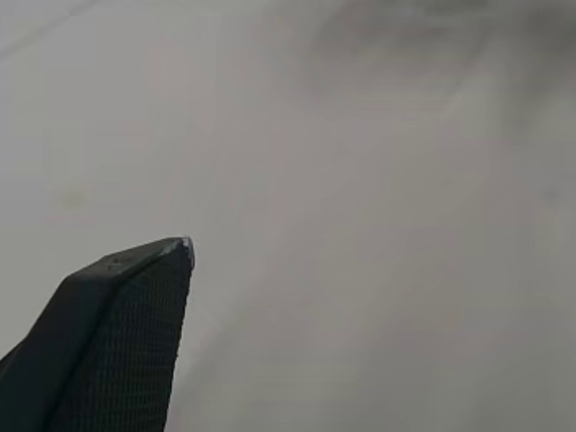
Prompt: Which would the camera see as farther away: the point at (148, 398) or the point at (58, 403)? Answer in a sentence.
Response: Ranking the point at (148, 398) and the point at (58, 403) by depth, the farther comes out as the point at (148, 398).

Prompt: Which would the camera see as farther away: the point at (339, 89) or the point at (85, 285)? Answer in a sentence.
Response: Ranking the point at (339, 89) and the point at (85, 285) by depth, the farther comes out as the point at (339, 89).

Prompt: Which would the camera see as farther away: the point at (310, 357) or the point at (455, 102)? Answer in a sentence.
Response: Ranking the point at (310, 357) and the point at (455, 102) by depth, the farther comes out as the point at (455, 102).

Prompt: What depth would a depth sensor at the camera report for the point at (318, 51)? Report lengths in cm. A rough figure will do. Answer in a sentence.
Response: The distance from the camera to the point at (318, 51) is 29 cm.

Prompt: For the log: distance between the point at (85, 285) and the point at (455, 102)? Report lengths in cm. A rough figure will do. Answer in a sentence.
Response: From the point at (85, 285) to the point at (455, 102) it is 21 cm.

